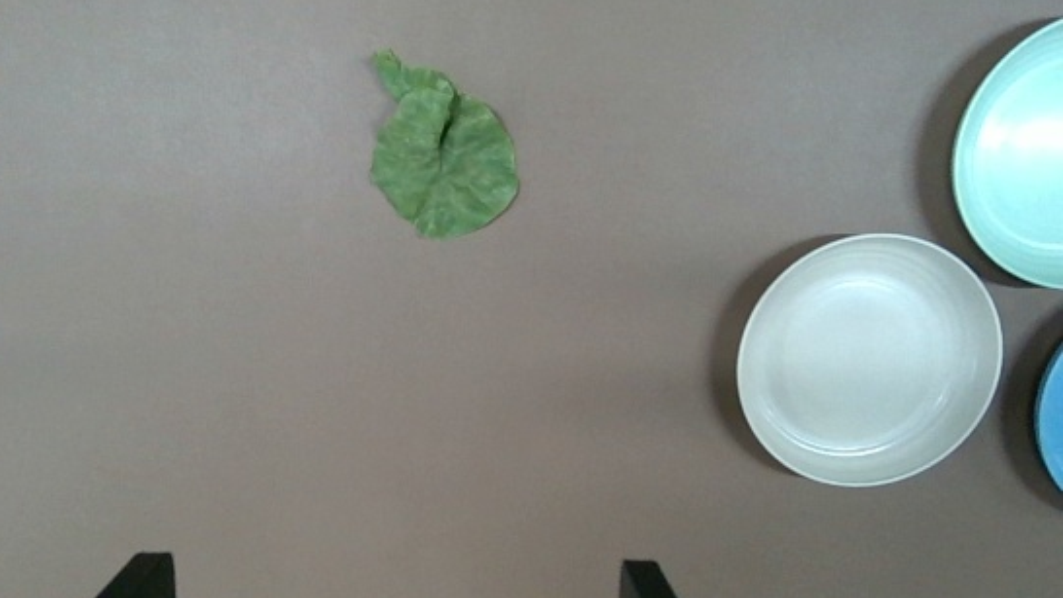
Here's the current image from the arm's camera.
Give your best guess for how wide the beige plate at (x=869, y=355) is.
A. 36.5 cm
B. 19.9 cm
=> B.
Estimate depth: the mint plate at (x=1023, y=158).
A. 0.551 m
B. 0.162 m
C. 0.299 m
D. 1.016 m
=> A.
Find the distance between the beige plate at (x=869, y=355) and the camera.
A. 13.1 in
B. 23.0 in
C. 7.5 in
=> B.
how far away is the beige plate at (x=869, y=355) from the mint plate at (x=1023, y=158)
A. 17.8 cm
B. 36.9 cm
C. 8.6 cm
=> A.
